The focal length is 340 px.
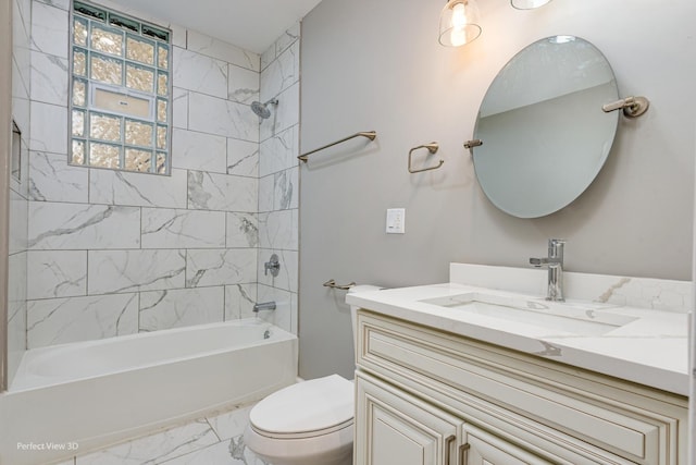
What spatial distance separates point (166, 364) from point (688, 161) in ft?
7.73

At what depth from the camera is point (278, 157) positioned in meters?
2.63

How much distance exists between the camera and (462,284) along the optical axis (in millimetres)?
1315

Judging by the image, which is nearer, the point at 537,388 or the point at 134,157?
the point at 537,388

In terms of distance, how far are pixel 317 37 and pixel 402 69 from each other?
917mm

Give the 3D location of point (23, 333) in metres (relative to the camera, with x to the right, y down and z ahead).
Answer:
(-1.86, 0.58, 1.93)

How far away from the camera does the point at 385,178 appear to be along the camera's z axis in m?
1.72

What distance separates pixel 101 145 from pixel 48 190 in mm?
419

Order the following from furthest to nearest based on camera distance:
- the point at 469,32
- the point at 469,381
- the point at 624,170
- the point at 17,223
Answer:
1. the point at 17,223
2. the point at 469,32
3. the point at 624,170
4. the point at 469,381

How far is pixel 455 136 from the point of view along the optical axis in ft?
4.58

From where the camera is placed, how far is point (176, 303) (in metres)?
2.53

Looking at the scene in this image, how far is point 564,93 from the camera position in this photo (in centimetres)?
109

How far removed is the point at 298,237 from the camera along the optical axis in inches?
93.1

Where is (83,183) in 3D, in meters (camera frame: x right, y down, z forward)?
(-1.71, -0.32, 2.18)

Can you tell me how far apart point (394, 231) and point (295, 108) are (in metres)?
1.32

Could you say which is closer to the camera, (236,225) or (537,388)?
(537,388)

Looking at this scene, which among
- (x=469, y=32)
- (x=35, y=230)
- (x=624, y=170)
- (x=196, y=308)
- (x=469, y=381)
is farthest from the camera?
(x=196, y=308)

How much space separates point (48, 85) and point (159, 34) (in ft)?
2.69

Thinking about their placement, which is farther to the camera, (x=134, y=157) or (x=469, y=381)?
(x=134, y=157)

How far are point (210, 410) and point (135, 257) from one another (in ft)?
3.80

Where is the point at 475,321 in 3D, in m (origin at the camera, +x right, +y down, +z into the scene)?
(0.27, 0.19, 0.72)

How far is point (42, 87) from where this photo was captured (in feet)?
6.70

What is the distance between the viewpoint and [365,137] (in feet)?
5.97
